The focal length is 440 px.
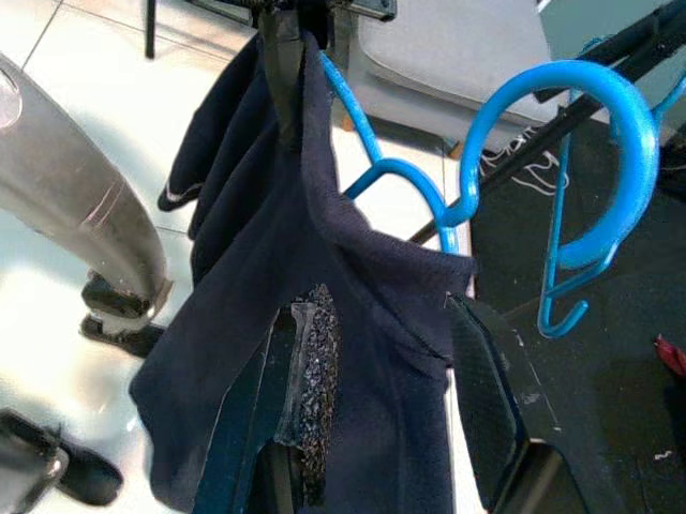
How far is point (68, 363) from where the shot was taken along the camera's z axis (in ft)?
2.46

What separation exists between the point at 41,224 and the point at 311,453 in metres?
0.36

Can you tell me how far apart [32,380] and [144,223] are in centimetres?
48.9

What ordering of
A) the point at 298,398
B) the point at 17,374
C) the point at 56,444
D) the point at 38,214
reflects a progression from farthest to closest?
the point at 17,374
the point at 56,444
the point at 38,214
the point at 298,398

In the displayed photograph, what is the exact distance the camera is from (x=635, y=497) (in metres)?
0.93

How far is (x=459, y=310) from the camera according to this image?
0.10 metres

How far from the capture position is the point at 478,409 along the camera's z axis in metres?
0.09

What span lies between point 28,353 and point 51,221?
1.760ft

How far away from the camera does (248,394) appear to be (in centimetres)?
7.9

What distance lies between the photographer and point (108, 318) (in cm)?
55.4

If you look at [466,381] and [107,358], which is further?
[107,358]

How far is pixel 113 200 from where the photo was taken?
1.254 feet

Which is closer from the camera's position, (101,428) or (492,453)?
(492,453)

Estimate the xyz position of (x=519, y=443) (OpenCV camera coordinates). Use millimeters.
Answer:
(29, 31, 70)

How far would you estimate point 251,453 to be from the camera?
6.7 centimetres

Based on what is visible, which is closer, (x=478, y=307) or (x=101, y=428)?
(x=478, y=307)

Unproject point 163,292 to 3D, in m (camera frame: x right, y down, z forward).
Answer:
(-0.229, 0.052, 0.553)

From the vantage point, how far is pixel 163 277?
0.54 metres

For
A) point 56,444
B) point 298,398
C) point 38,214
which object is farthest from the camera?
point 56,444

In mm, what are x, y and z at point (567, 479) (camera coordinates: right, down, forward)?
(35, 36, 68)

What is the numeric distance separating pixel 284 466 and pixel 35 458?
55.1 centimetres

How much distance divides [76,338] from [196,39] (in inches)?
33.74

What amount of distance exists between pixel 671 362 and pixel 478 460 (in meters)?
1.32
